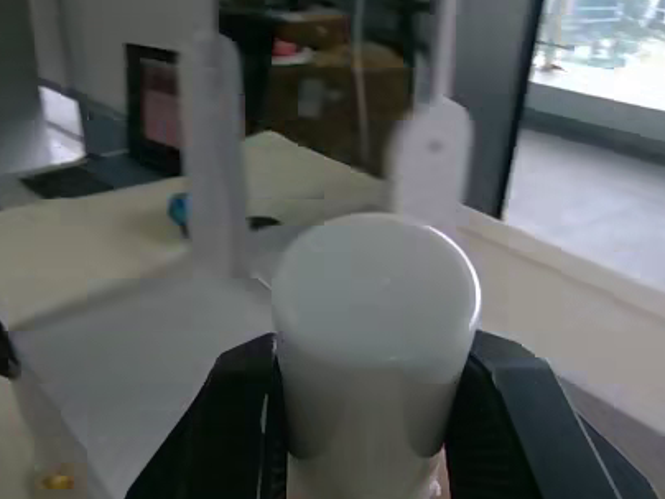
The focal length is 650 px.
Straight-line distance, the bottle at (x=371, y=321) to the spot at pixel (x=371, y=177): 21cm.
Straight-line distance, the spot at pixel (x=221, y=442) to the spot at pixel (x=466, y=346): 3cm.
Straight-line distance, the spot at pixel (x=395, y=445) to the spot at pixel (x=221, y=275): 33cm.
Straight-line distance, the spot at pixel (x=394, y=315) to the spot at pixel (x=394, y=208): 20cm.
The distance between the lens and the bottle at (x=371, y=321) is 8cm.
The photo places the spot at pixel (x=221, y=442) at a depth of 7cm.
